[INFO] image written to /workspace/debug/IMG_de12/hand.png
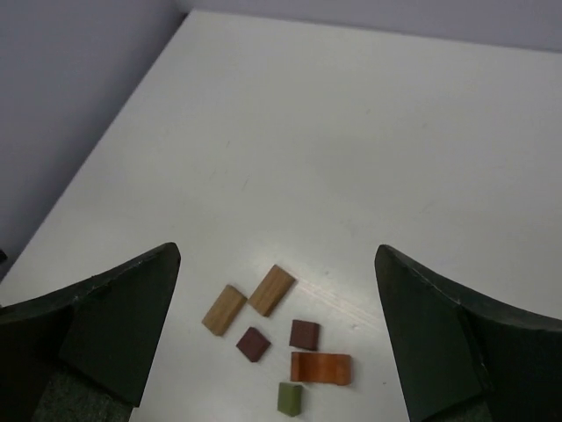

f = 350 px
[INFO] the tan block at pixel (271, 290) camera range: 42.3 cm
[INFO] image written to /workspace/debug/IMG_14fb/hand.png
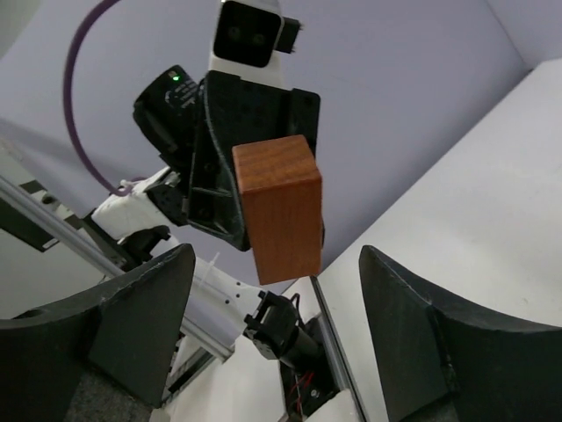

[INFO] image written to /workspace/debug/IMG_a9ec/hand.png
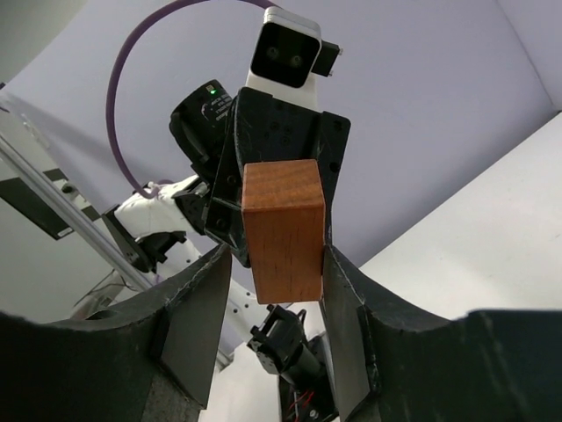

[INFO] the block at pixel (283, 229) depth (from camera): 13.1 cm
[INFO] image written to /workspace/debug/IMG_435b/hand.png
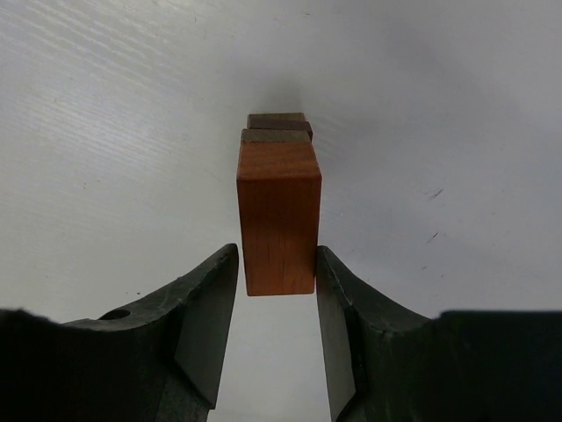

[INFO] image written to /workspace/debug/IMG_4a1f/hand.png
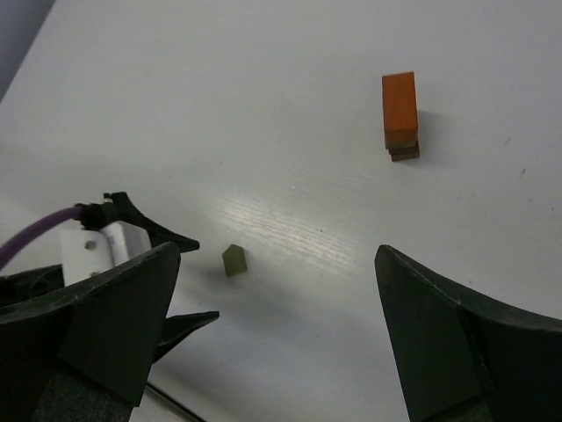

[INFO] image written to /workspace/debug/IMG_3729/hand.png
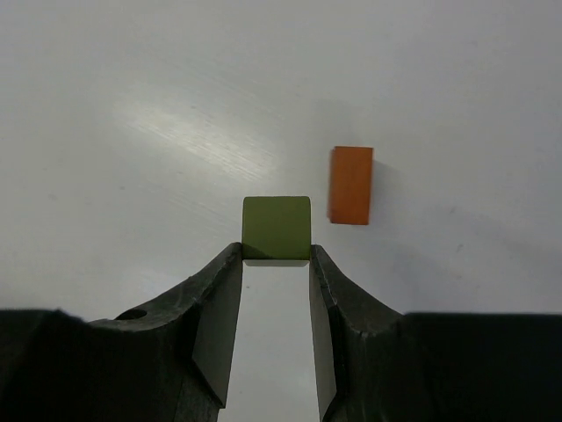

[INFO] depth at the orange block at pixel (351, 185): 26.7 cm
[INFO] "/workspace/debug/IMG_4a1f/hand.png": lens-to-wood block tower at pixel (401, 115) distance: 31.8 cm
